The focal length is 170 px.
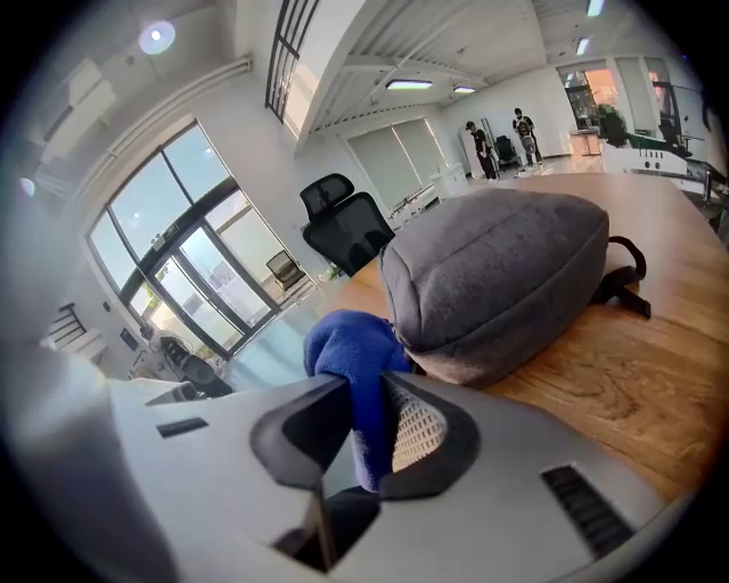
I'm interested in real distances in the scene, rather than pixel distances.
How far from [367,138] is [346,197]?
3.902m

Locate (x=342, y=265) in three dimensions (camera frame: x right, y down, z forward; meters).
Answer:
(-0.132, -0.115, 0.946)

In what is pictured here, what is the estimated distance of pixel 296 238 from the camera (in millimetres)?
3225

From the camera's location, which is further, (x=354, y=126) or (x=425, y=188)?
(x=425, y=188)

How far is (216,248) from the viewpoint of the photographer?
2.651m

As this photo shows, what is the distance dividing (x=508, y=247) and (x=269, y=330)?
12.187ft

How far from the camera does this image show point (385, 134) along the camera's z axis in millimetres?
3608

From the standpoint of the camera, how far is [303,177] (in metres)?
2.996

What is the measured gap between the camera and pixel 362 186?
11.898 feet

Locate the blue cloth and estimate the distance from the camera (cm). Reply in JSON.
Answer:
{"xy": [351, 353], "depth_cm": 10.1}

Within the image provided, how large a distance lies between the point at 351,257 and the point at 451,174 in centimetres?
417.5

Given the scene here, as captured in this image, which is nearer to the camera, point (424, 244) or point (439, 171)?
point (424, 244)

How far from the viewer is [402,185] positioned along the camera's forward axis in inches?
162.49

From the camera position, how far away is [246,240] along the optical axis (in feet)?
9.603

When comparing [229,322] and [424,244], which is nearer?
[424,244]

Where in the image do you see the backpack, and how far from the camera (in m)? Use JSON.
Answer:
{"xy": [501, 273], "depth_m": 0.117}

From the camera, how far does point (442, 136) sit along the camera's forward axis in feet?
13.233

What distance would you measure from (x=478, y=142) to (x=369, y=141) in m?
2.731

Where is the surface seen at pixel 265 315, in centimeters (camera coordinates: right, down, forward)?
(-210.0, 62.1, 329.2)
